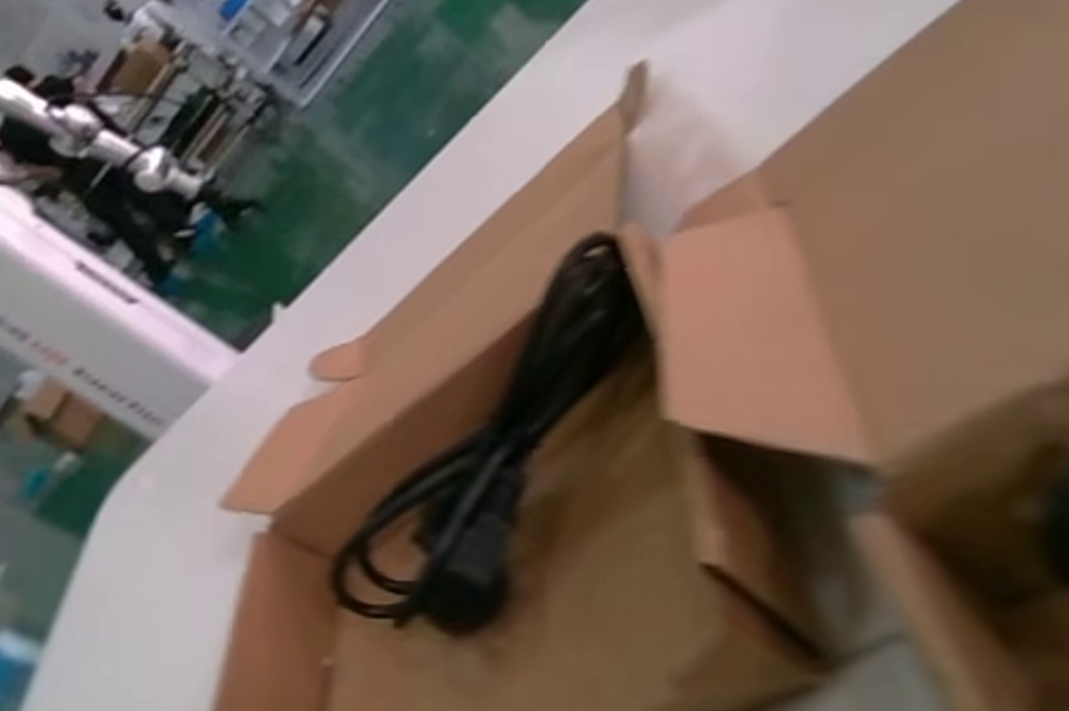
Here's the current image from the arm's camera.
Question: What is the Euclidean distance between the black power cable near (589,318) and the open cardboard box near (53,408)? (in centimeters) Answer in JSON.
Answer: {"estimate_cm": 544.3}

